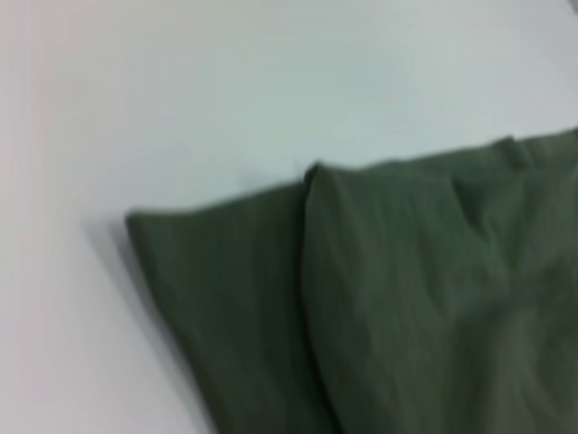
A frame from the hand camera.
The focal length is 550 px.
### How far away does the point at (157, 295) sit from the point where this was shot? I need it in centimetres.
23.0 cm

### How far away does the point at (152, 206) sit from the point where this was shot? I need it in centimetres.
25.6 cm

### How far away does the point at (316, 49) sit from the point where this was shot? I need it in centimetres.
40.8 cm

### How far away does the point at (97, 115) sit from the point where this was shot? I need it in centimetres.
26.8 cm

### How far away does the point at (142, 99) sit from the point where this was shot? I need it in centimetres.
28.9 cm

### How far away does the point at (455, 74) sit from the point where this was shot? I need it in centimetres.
51.2 cm

